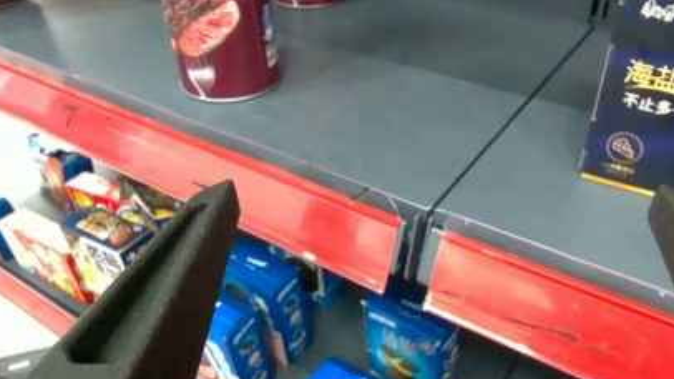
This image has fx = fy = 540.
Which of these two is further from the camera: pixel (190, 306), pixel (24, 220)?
pixel (24, 220)
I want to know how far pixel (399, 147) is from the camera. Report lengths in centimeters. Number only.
31.6
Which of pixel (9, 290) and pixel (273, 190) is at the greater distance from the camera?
pixel (9, 290)
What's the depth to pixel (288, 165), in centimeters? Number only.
31.6
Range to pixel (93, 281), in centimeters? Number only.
73.2
